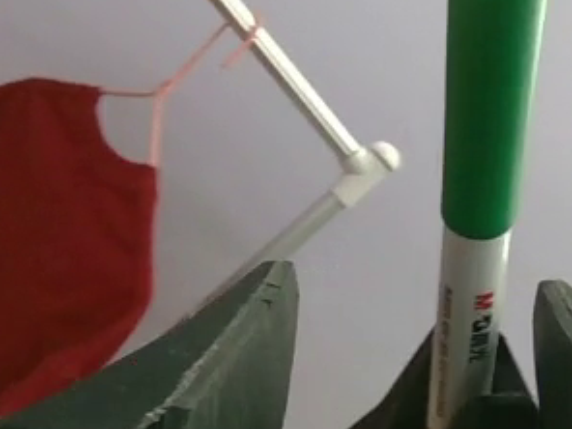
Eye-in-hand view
**Question:** Which is nearest the camera out of the spot at x=91, y=308 and the spot at x=480, y=91?
**Answer:** the spot at x=480, y=91

**Question:** Depth reading at the spot at x=418, y=317? (in centimetres) Round it.
**Answer:** 82cm

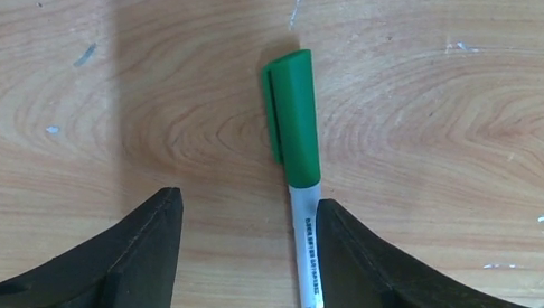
**Question:** Depth reading at the spot at x=294, y=81? (in centimetres) Round it.
**Answer:** 14cm

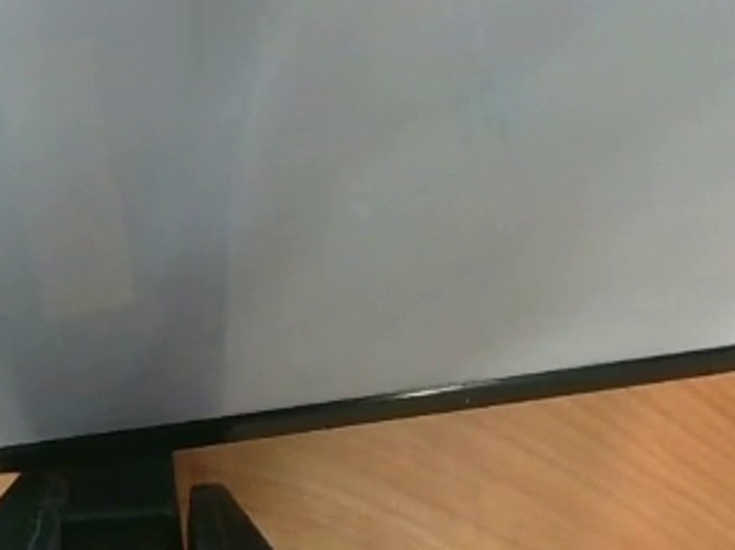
**Question:** Depth reading at the spot at x=108, y=21? (in centimetres) Round it.
**Answer:** 8cm

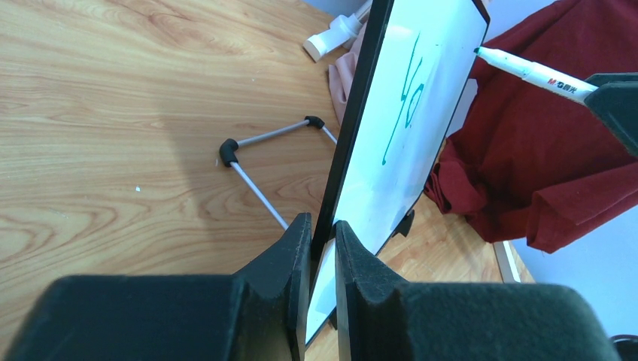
**Question:** Depth reading at the spot at x=157, y=16? (in centimetres) Round it.
**Answer:** 28cm

